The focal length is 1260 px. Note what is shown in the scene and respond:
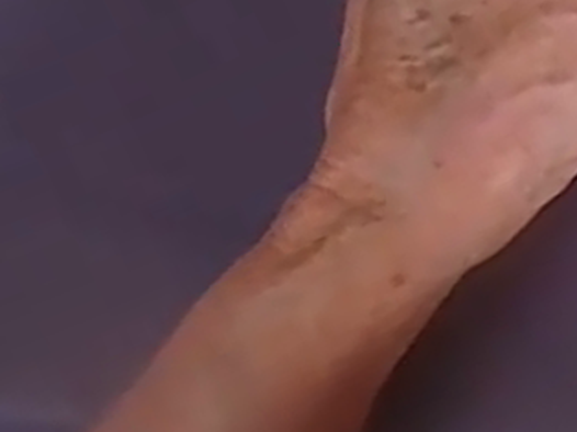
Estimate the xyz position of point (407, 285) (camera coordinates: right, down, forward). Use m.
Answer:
(0.022, 0.013, 0.238)

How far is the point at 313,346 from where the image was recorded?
0.239 metres

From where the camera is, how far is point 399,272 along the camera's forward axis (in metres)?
0.237

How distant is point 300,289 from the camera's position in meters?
0.238

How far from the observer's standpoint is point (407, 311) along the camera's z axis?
24.2cm

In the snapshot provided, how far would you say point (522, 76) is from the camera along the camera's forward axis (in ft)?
0.758

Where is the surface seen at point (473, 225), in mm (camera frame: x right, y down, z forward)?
(35, 2, 236)

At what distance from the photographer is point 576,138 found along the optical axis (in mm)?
238

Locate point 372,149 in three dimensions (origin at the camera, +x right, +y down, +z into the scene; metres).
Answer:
(0.016, -0.013, 0.239)

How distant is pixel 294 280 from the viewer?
0.782ft

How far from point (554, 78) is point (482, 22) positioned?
0.017m

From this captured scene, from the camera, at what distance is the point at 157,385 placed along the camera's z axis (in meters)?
0.249

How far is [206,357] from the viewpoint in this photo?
0.245 metres
